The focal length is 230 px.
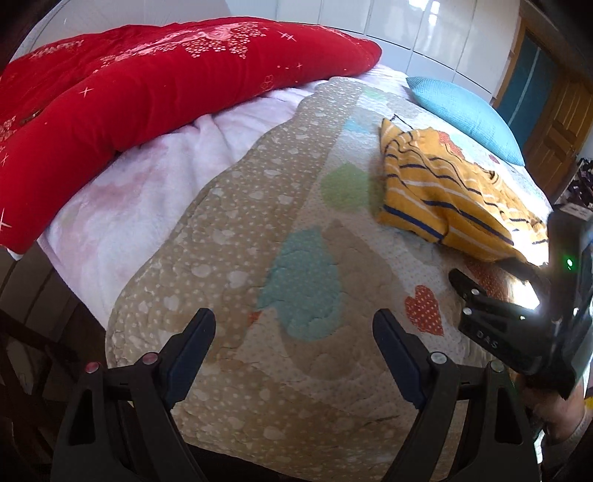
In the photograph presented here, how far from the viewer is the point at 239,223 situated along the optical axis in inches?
7.34

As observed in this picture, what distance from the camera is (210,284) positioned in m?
0.147

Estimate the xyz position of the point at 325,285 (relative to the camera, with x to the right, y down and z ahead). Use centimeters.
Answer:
(2.2, 2.7, 16.0)

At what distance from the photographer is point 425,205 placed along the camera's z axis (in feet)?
0.633

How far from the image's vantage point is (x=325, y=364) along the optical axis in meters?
0.128

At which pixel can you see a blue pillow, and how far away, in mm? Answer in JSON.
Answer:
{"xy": [463, 111], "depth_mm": 416}

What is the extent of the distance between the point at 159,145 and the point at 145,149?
0.086 feet

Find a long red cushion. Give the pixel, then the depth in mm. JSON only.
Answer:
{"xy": [148, 85], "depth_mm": 185}

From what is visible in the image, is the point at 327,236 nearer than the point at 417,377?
No

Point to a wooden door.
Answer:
(556,126)

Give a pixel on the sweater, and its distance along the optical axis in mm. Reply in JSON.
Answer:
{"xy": [437, 193], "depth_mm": 196}

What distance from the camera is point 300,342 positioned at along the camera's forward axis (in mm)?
134

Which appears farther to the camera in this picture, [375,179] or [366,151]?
[366,151]

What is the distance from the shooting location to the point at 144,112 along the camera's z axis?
20.4cm

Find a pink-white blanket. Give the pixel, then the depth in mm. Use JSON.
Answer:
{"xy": [156, 178], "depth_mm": 217}

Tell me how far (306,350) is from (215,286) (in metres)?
0.073

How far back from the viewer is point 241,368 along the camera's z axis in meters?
0.122

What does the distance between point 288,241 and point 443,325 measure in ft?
0.486

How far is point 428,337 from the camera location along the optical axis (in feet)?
0.471

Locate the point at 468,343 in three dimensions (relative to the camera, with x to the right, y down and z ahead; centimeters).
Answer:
(15.2, 8.3, 14.3)

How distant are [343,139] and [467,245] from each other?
8.58 inches

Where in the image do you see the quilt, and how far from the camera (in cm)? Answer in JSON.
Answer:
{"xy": [259, 230], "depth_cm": 18.3}

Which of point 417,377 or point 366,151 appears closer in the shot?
point 417,377
